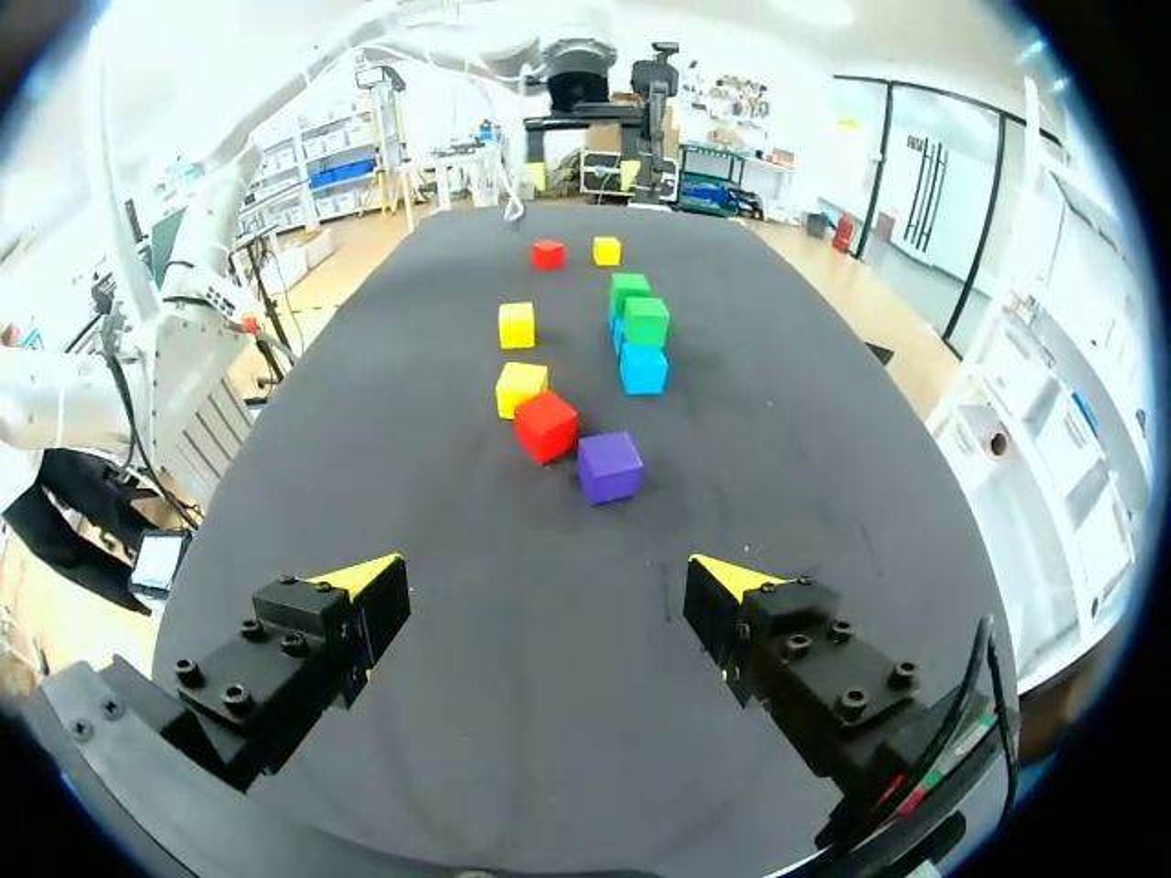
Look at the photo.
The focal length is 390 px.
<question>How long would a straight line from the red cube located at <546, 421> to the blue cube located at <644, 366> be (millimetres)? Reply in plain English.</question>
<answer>My estimate is 96 millimeters.</answer>
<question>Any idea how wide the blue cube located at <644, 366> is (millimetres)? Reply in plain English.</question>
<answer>37 millimeters or so.</answer>
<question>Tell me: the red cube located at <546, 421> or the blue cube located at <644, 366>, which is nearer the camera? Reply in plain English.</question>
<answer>The red cube is closer to the camera.</answer>
